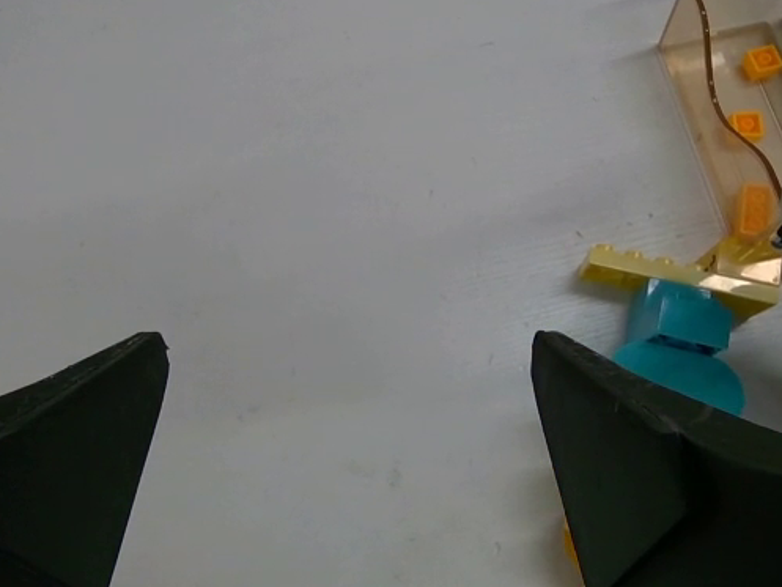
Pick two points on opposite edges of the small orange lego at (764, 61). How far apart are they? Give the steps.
True size ≈ 2.3 cm
Edges: (745, 71), (780, 54)
Size in pixels = sqrt((780 - 745)^2 + (71 - 54)^2) = 39 px
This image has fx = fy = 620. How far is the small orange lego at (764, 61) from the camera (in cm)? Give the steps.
Distance = focal length * true size / size in pixels = 620 * 2.3 / 39 = 36.6 cm
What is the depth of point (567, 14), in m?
0.415
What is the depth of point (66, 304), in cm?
39.8
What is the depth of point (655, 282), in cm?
32.3
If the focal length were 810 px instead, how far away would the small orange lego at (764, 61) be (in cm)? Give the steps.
Distance = focal length * true size / size in pixels = 810 * 2.3 / 39 = 47.8 cm
